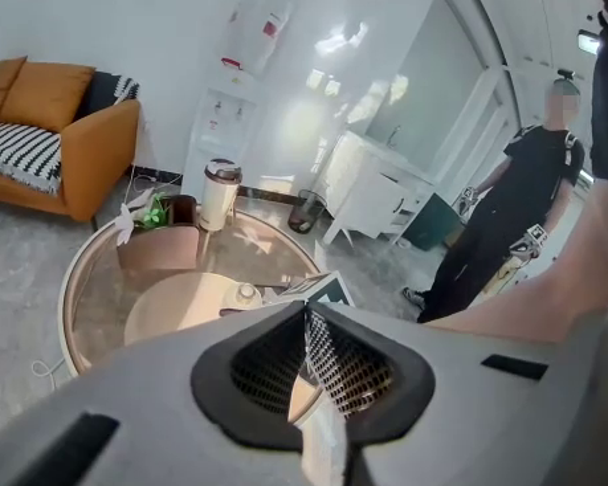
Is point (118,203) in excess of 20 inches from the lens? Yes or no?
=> yes
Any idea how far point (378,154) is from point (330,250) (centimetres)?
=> 78.4 centimetres
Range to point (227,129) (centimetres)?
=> 84.5 centimetres
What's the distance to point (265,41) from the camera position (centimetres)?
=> 63.1 centimetres
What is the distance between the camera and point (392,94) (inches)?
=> 54.1 inches
